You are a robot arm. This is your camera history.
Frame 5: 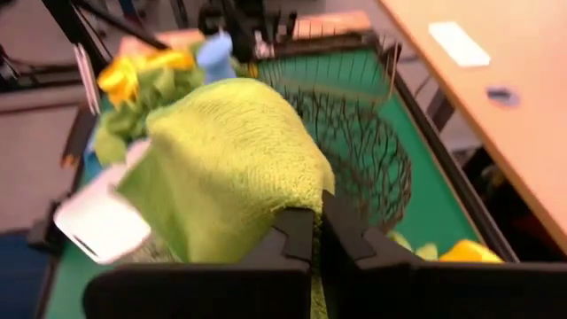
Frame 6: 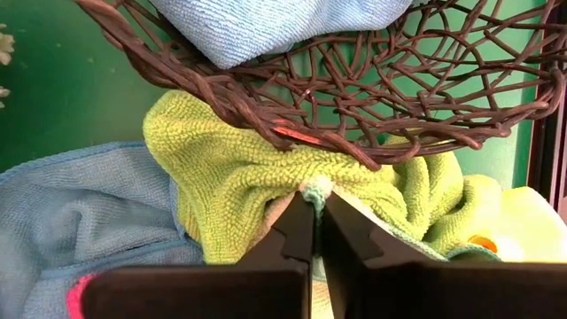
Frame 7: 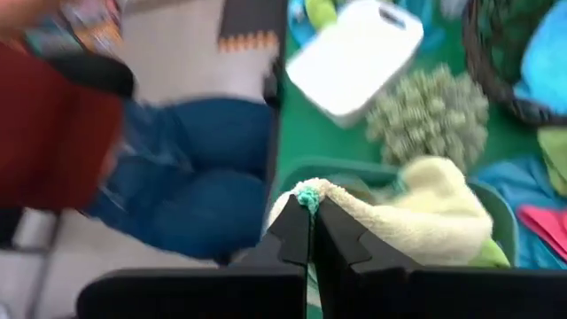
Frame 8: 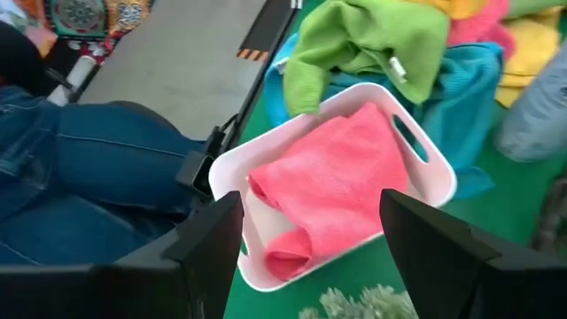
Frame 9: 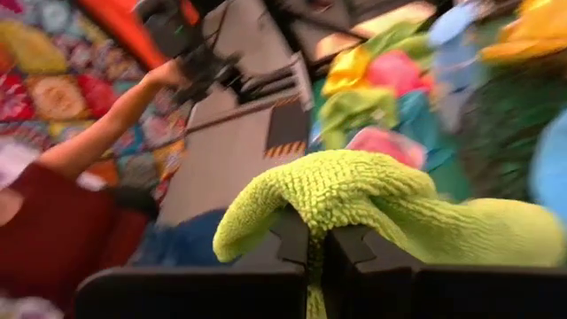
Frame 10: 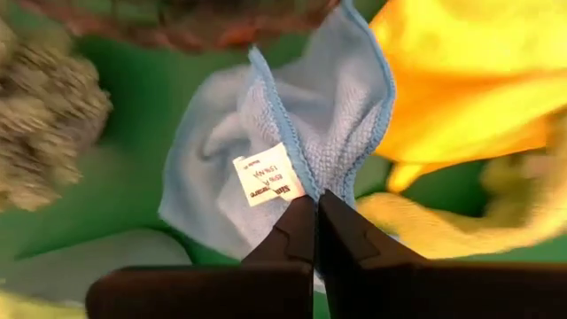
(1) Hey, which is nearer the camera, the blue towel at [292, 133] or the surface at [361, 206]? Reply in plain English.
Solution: the blue towel at [292, 133]
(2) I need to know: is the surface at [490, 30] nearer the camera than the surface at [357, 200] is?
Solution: yes
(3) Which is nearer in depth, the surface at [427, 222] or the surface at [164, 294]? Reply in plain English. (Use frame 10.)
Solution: That's the surface at [164, 294].
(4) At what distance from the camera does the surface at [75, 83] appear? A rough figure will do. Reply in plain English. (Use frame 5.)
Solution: Approximately 75 cm.
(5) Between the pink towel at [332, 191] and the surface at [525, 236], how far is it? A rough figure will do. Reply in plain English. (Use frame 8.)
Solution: Just about 19 cm.
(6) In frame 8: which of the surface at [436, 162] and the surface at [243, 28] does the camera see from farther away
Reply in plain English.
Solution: The surface at [243, 28] is deeper.
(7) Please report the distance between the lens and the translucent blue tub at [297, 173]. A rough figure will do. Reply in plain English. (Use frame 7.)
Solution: Looks like 40 cm.
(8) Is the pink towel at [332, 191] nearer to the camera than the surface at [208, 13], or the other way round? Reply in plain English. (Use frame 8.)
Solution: The pink towel at [332, 191] is the nearer one.
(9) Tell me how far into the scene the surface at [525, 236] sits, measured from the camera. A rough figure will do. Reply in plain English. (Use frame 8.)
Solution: Depth: 27 cm.
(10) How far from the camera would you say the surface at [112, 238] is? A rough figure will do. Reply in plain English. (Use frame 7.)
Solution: That's 156 cm.
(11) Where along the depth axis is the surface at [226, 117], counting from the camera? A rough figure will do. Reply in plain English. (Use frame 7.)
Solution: 71 cm, roughly.
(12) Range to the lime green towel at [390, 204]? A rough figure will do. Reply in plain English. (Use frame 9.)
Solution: Approximately 9 cm.
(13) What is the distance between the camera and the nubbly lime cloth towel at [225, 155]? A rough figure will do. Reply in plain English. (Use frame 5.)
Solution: About 12 cm.
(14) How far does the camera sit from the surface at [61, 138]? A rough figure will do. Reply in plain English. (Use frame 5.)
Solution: It's 174 cm away.
